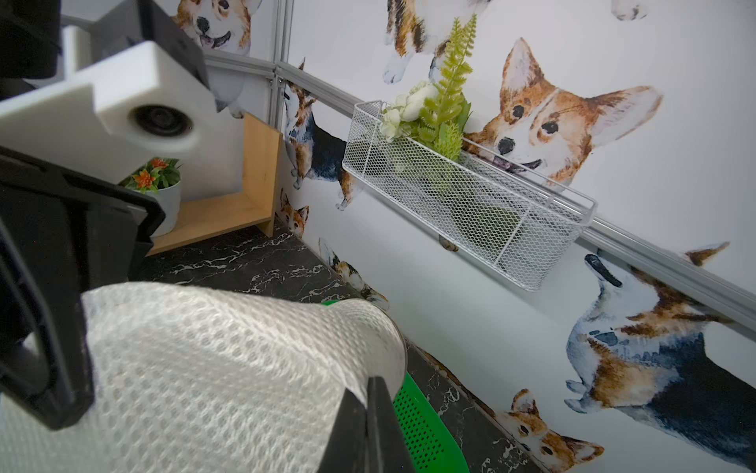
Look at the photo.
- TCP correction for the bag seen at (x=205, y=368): left 6.0 centimetres / up 0.5 centimetres
